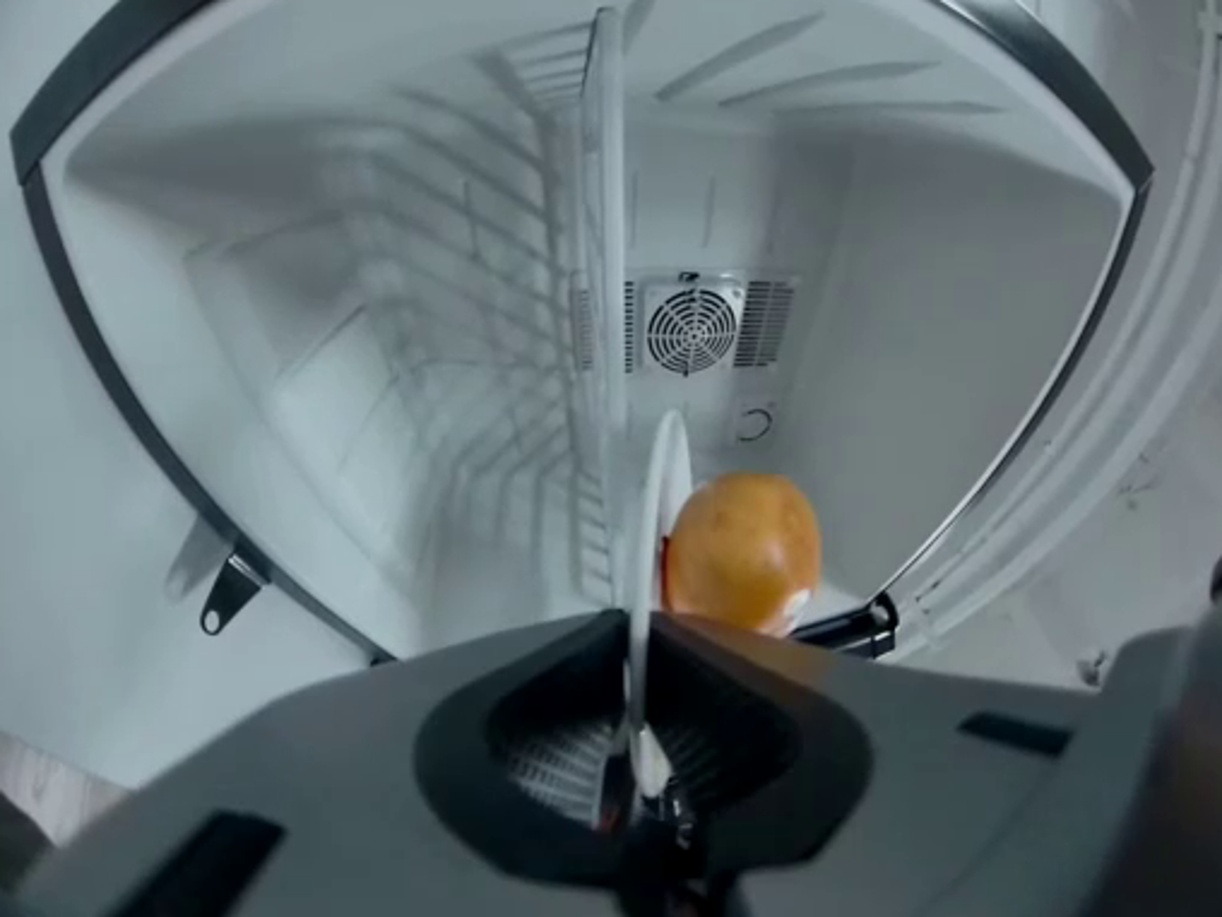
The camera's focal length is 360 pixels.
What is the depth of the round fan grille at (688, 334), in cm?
32.4
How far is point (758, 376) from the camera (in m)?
0.368
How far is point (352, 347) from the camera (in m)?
0.209
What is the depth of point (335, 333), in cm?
19.0
